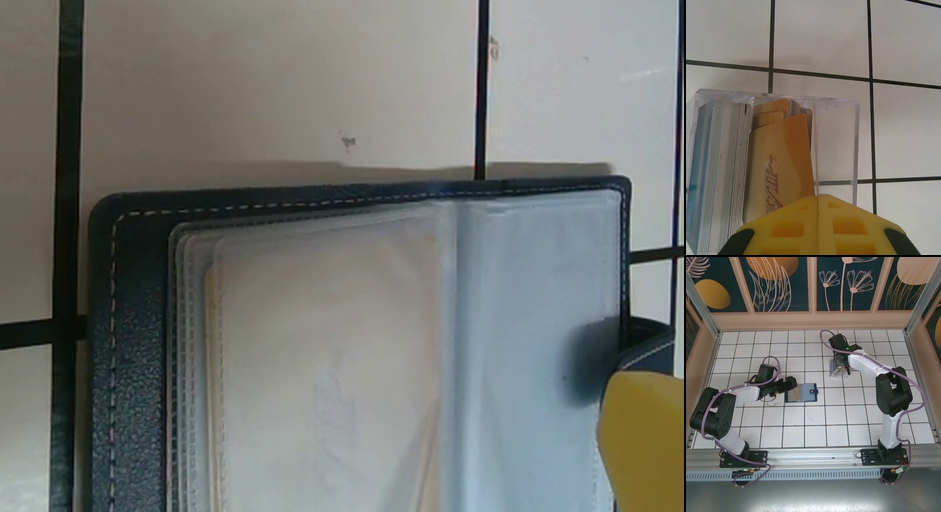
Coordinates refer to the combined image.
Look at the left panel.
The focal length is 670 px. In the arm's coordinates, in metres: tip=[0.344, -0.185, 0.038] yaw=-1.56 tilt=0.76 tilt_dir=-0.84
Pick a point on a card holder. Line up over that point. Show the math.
Card holder: pixel (370, 378)
Spot straight below the gripper: (207, 370)
Gap right in the picture ≈ 0.036 m
Gap up in the picture ≈ -0.007 m
Picture right, in the arm's axes = (cos(yaw), sin(yaw)) = (cos(-1.56), sin(-1.56)) = (0.011, -1.000)
Picture up, in the arm's axes = (-sin(yaw), cos(yaw)) = (1.000, 0.011)
Move = gap right · picture right + gap up · picture up = 0.036 · (0.011, -1.000) + (-0.007) · (1.000, 0.011) = (-0.007, -0.036) m
Target = tip + move = (0.344, -0.185) + (-0.007, -0.036) = (0.337, -0.221) m
Distance to move = √((-0.007)² + (-0.036)²) = 0.037 m
Lined up before the move (within 0.02 m)? 0.037 ≥ 0.02, so no
